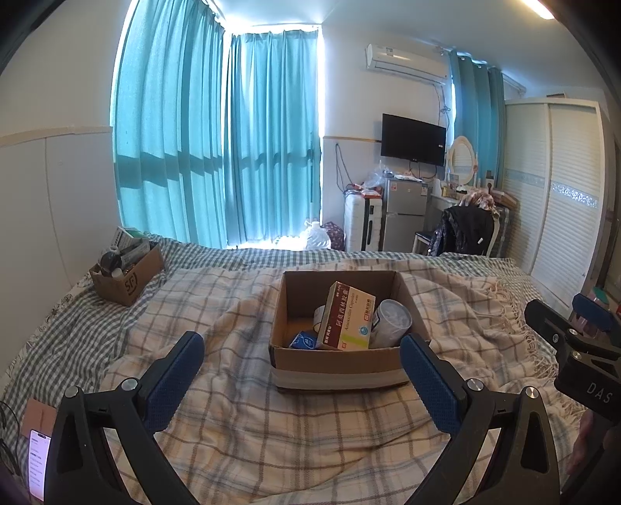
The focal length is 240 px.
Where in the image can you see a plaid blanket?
(272, 427)

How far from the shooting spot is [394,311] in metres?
0.35

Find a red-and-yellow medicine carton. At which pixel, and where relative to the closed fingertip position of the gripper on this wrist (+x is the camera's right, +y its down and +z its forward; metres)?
(347, 317), offset (0.069, 0.040, 0.211)

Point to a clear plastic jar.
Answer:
(392, 324)

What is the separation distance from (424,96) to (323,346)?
2.65 meters

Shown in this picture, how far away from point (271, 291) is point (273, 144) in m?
2.05

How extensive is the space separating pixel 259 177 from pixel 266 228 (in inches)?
21.58

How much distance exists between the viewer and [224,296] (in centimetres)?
52.4

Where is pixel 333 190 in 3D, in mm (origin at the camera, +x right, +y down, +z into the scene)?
(312, -744, 2258)

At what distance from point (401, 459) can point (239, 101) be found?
2.61 meters

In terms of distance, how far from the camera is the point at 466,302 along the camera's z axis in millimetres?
459

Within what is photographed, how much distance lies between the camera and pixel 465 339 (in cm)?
37.0

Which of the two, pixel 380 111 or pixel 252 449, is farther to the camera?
pixel 380 111

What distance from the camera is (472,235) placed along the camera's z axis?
118.8 centimetres

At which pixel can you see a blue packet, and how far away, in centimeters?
(303, 341), 33.7 centimeters

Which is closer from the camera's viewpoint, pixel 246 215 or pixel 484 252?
pixel 484 252

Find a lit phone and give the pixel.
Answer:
(39, 458)

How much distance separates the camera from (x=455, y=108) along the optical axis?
172.5 cm

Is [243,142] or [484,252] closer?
[484,252]

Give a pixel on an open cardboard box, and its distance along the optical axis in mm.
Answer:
[338, 365], 285 mm

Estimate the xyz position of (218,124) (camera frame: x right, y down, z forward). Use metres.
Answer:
(-0.736, -1.265, 1.767)

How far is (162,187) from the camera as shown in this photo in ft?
3.49

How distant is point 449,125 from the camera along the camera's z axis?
185.8cm
